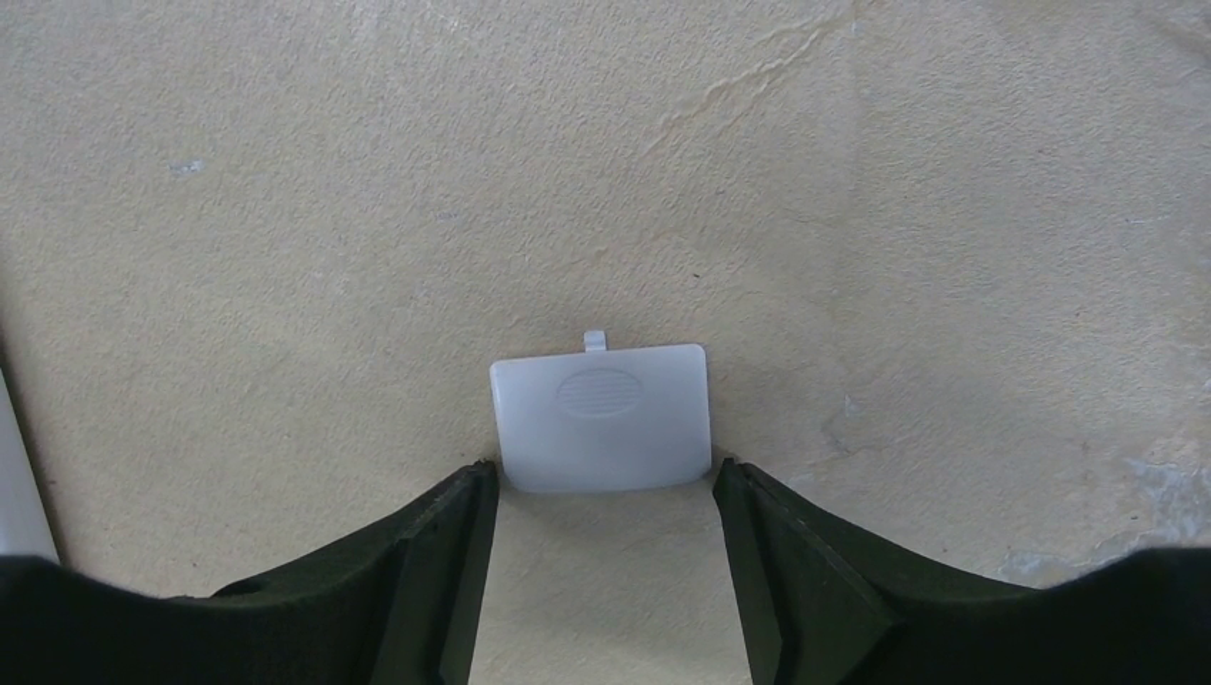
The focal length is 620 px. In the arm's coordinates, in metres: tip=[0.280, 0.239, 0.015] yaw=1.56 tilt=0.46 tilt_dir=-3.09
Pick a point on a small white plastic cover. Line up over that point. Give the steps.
Small white plastic cover: at (603, 413)
Where the gripper would land: (609, 454)
Error right in the picture ≈ -0.001 m
Error up in the picture ≈ 0.011 m
Picture right, in the arm's axes = (cos(yaw), sin(yaw)) = (cos(1.56), sin(1.56)) = (0.011, 1.000)
Picture up, in the arm's axes = (-sin(yaw), cos(yaw)) = (-1.000, 0.011)
Move = error right × picture right + error up × picture up = -0.001 × (0.011, 1.000) + 0.011 × (-1.000, 0.011) = (-0.011, -0.001) m
New position = tip + move = (0.280, 0.239) + (-0.011, -0.001) = (0.269, 0.238) m
Distance to move = √((-0.011)² + (-0.001)²) = 0.011 m
Lined up to begin with (within 0.02 m)? 0.011 < 0.02, so yes
